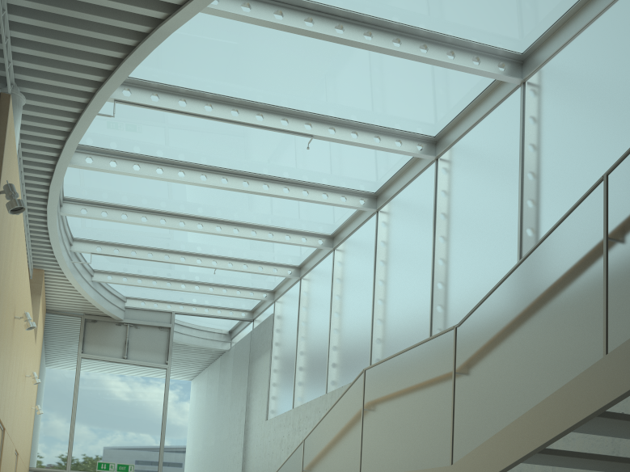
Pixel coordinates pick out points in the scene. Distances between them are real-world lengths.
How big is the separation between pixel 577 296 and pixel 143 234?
9584 millimetres

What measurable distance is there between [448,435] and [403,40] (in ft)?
14.0

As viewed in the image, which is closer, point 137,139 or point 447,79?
point 447,79

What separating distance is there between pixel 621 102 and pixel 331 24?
2.69 meters

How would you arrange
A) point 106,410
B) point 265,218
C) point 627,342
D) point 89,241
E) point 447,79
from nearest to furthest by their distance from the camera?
point 627,342 < point 447,79 < point 265,218 < point 89,241 < point 106,410

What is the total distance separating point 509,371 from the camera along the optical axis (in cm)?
425

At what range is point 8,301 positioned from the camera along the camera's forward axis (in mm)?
6306

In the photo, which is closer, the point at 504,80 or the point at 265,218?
the point at 504,80

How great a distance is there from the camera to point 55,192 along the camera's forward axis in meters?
9.49

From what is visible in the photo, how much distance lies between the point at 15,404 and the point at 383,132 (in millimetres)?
5680

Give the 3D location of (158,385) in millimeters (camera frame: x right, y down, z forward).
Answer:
(-3603, 3298, 15449)

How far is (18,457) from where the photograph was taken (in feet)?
31.8

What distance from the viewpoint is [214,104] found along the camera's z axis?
8.56 m

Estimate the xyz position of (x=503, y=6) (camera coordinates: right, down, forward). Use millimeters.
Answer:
(1717, -1999, 7275)

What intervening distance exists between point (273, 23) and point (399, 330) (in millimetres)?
4133

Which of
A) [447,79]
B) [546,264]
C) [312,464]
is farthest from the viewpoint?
[447,79]

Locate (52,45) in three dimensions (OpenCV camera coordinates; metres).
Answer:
(-2.38, -1.65, 6.93)

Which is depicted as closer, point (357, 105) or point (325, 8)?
point (325, 8)

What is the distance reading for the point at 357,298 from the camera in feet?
36.0

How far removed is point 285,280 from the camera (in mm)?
14708

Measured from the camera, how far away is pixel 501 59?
7960 mm

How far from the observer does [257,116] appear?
8928mm

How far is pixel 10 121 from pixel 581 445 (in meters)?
5.13
